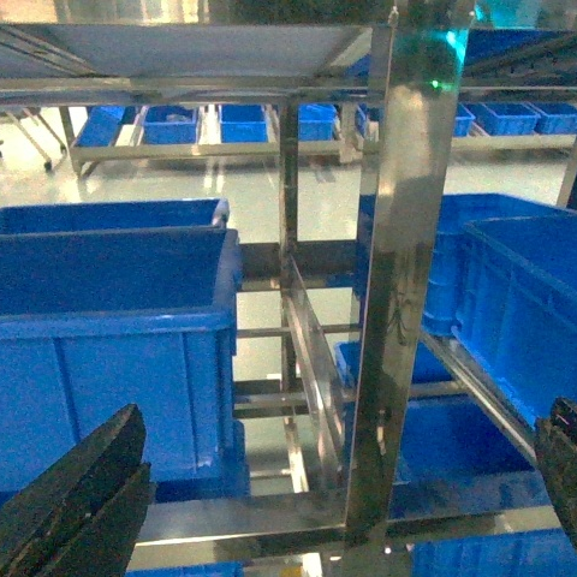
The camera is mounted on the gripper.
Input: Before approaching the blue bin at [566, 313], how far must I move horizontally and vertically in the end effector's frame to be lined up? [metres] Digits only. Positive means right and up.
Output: 0.233, -0.165
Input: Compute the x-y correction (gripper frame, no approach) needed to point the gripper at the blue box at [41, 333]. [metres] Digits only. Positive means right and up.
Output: -0.206, -0.137
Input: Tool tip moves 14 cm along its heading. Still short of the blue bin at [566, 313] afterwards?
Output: Yes
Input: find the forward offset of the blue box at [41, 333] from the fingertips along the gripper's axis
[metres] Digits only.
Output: 0.229
